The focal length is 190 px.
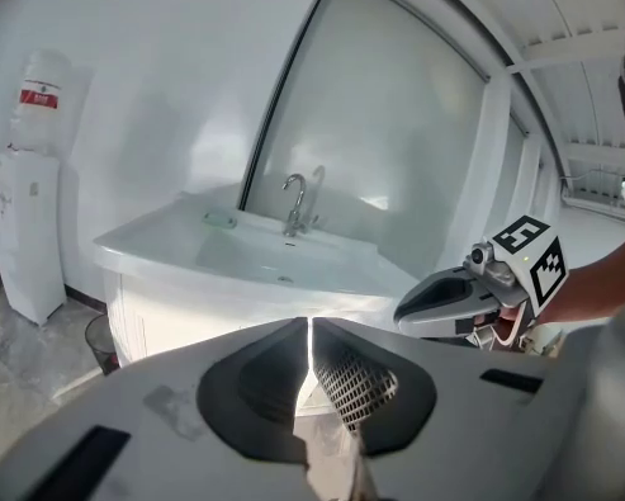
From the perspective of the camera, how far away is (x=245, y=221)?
768 millimetres

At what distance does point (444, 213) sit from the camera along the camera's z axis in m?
1.30

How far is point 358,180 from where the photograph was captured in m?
1.02

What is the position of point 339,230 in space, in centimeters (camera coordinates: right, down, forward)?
(15.4, -11.5, 109.2)

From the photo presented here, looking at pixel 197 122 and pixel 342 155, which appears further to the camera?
pixel 342 155

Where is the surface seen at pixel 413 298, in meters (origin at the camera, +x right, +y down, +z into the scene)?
(0.111, 0.055, 0.199)

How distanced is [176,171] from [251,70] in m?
0.54

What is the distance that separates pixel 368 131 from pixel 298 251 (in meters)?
0.79

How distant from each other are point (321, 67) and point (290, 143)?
0.47 metres

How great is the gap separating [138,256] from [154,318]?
182 millimetres

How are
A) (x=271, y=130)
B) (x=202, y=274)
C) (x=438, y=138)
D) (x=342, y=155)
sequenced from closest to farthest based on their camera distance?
(x=202, y=274)
(x=271, y=130)
(x=342, y=155)
(x=438, y=138)

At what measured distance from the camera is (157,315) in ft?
1.21

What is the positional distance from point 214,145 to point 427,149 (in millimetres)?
1283

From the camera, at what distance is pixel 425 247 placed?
1.35m

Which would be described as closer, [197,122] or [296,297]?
[296,297]

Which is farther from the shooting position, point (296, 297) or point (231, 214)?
point (231, 214)

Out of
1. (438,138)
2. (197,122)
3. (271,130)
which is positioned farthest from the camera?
(438,138)

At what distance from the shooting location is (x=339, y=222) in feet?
3.53

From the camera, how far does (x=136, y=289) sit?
0.33 meters

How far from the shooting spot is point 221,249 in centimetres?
48.5

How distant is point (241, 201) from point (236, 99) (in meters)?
0.47

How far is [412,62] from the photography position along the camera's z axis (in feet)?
2.70

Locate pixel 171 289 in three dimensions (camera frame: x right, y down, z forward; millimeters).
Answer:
(-298, 92, 354)
